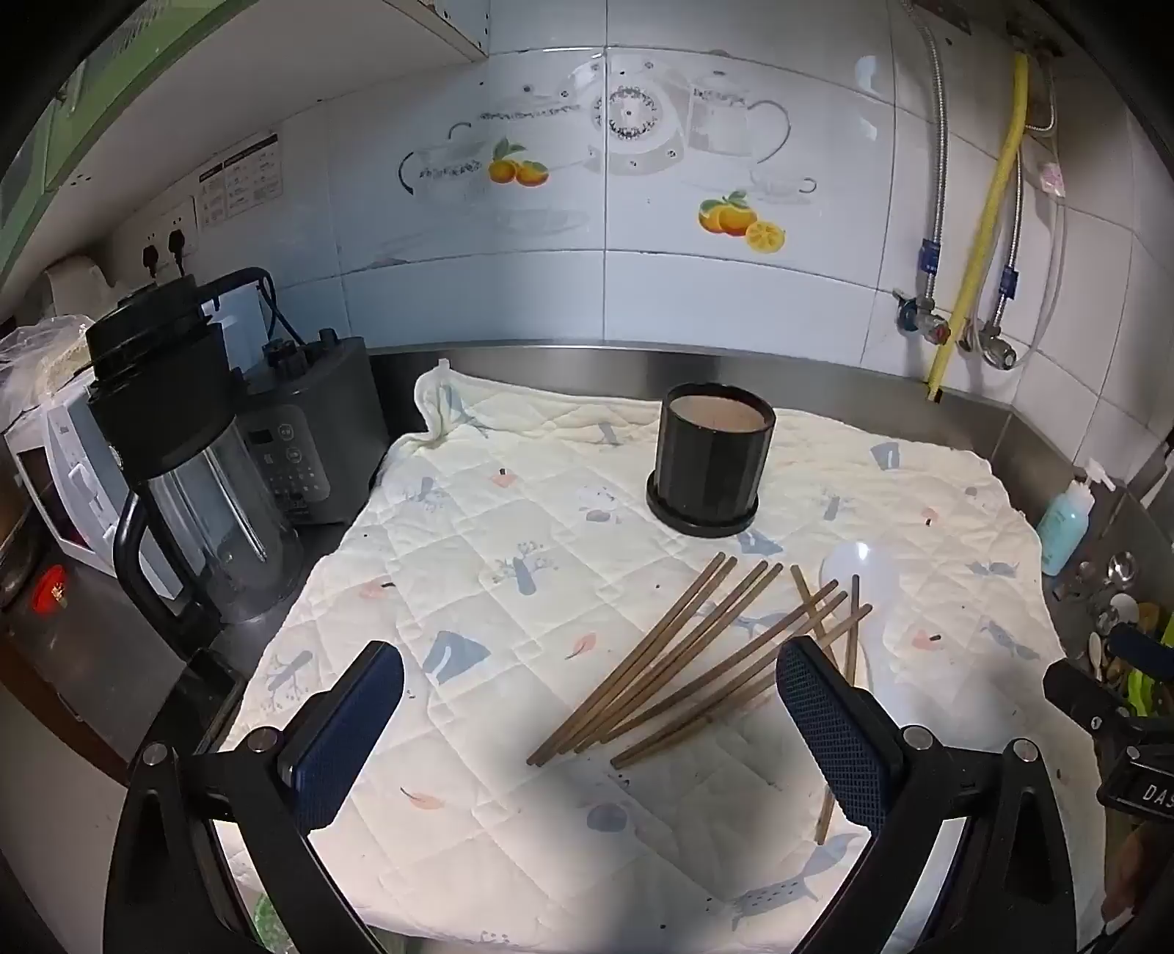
Question: The quilted cloth at (x=507, y=551): which way does the black cylindrical holder at (x=687, y=494) have to move to get there, right or left?
[1] right
[2] left
Answer: 2

Question: Is the black cylindrical holder at (x=687, y=494) more than 20 centimeters in width?
[1] No
[2] Yes
Answer: 1

